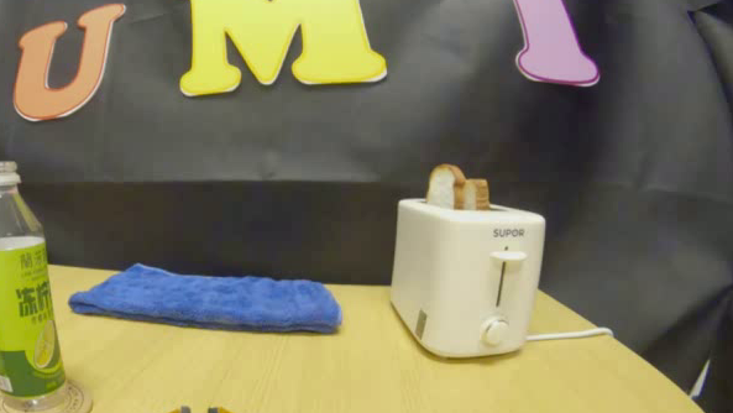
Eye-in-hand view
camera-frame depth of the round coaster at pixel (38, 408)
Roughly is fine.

174 millimetres

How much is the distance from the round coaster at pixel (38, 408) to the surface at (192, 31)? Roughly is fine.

708 millimetres

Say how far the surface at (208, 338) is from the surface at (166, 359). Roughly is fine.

70 millimetres

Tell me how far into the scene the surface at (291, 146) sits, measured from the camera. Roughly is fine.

614 millimetres

